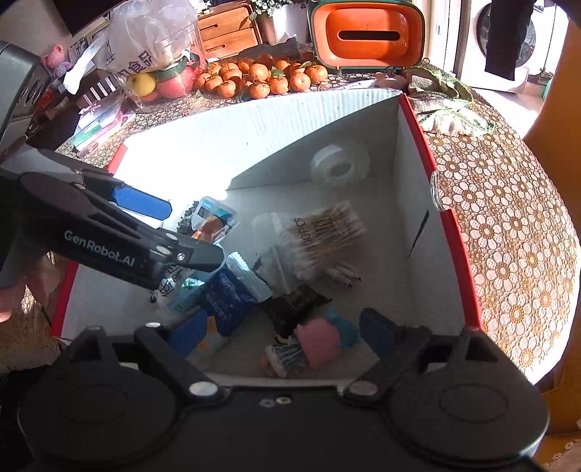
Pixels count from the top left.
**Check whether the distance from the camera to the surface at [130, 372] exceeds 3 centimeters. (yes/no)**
Yes

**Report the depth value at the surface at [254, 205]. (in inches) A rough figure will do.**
Maybe 12 inches.

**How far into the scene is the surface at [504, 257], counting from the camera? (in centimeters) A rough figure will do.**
Looks like 21 centimeters.

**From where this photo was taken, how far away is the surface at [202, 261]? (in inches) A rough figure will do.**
About 6 inches from the camera.

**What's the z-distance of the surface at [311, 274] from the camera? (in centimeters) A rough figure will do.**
About 21 centimeters.

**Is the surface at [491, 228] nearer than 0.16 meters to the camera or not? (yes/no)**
No

